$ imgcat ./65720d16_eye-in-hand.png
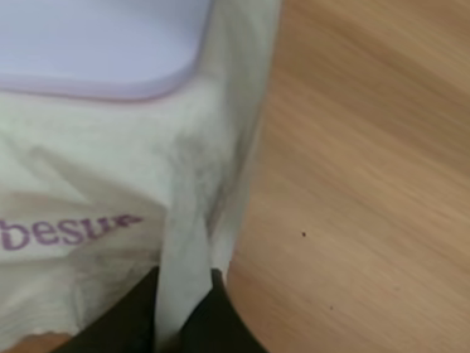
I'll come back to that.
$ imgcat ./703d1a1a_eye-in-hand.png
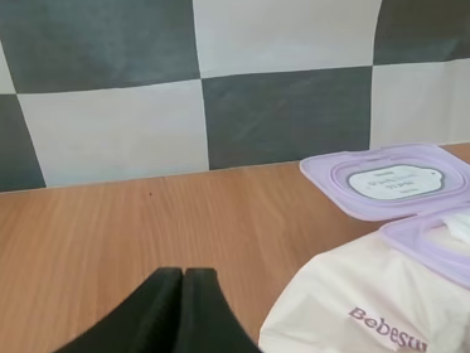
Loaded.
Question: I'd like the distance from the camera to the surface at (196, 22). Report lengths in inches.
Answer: 15.2 in

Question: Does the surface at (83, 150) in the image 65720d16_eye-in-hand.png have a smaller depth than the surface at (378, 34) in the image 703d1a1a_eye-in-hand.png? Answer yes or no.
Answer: yes

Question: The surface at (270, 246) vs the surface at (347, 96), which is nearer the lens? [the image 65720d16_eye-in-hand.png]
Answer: the surface at (270, 246)

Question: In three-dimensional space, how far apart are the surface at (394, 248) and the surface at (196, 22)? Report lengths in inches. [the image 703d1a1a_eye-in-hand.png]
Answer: 9.7 in

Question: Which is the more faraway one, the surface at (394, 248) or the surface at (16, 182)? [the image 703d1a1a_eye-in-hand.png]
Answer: the surface at (16, 182)

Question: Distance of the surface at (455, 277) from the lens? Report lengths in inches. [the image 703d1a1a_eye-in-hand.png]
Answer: 8.0 in

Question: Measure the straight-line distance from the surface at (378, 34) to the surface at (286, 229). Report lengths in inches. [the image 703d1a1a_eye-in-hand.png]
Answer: 7.3 in

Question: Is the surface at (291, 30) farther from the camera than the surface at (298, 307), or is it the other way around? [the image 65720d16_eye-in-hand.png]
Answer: the surface at (291, 30)

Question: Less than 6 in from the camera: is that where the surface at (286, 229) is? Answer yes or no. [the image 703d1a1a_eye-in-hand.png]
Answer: no

